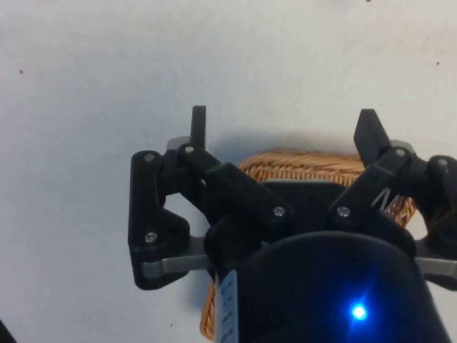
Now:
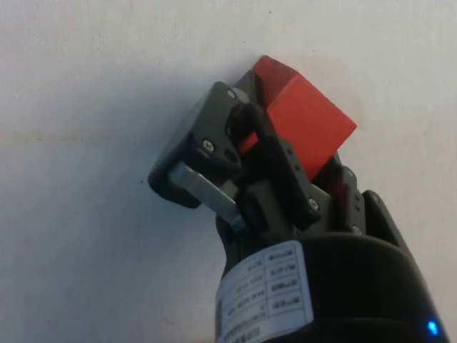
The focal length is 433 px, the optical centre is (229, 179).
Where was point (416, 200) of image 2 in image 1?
out of view
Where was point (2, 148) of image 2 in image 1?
out of view
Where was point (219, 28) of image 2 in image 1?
out of view
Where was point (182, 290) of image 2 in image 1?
[278, 87]
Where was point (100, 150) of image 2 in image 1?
out of view
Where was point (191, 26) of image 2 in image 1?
out of view
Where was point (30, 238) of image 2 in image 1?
[180, 32]
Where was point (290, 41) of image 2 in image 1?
out of view
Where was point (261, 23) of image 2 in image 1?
out of view
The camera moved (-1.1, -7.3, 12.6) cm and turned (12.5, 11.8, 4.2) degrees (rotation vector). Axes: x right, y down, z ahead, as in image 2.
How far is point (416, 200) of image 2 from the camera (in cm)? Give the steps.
Same point in image 1: out of view, so can't triangulate
Estimated depth ~ 33.1 cm
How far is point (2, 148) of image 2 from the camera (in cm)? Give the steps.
Same point in image 1: out of view, so can't triangulate
Estimated depth ~ 23.7 cm
